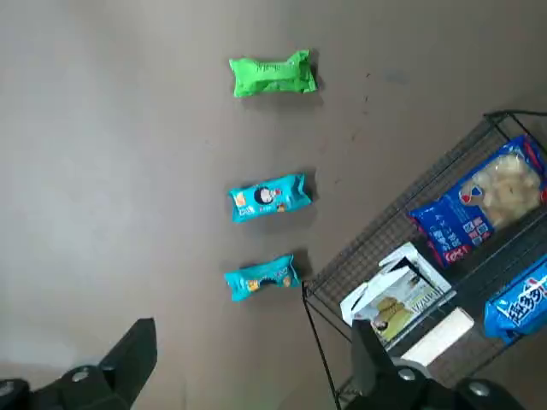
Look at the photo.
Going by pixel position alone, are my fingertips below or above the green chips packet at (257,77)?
below
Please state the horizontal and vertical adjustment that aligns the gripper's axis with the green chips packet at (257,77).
left by 0.7 inches, up by 7.9 inches
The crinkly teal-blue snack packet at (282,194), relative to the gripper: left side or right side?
right
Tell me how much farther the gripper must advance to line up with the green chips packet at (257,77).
13.5 inches
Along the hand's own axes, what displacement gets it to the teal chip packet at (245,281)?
left by 1.5 inches, down by 4.3 inches, forward by 14.4 inches
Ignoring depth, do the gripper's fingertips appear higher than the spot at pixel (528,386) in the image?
yes
